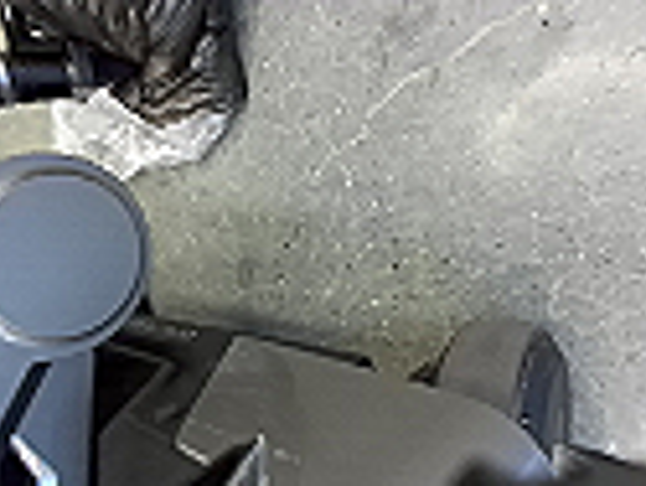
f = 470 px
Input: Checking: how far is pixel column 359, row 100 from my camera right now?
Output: 45.4 cm
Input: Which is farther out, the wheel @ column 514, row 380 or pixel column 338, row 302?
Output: pixel column 338, row 302
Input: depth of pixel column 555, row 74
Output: 34.7 cm
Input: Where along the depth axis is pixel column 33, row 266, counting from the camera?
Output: 27.5 cm
